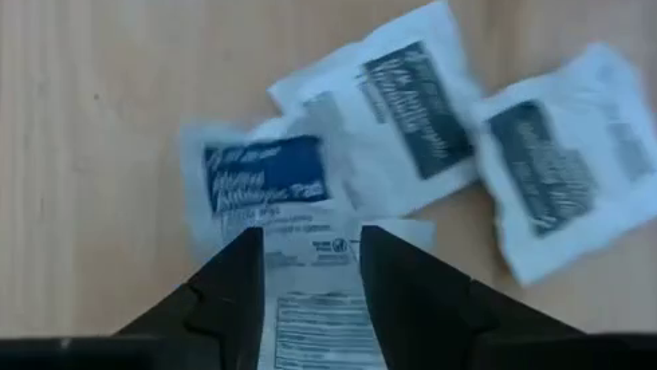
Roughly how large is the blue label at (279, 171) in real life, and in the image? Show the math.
Physical size ≈ 3.1 cm
Opposite edges: (207, 180), (322, 167)
Size in the image = sqrt((322 - 207)^2 + (180 - 167)^2) = 116 px
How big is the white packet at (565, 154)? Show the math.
Physical size ≈ 5.1 cm
Opposite edges: (528, 79), (609, 244)
Size in the image = sqrt((609 - 528)^2 + (244 - 79)^2) = 184 px
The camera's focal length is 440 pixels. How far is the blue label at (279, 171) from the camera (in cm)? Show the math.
Depth = focal length * physical size / size in the image = 440 * 3.1 / 116 = 11.8 cm
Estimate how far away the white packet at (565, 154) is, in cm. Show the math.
Depth = focal length * physical size / size in the image = 440 * 5.1 / 184 = 12.2 cm
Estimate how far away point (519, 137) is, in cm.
11.9
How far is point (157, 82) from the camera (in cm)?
12.2
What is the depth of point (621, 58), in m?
0.123
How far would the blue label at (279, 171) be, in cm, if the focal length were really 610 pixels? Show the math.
Depth = focal length * physical size / size in the image = 610 * 3.1 / 116 = 16.3 cm
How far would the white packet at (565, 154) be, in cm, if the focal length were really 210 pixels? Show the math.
Depth = focal length * physical size / size in the image = 210 * 5.1 / 184 = 5.8 cm
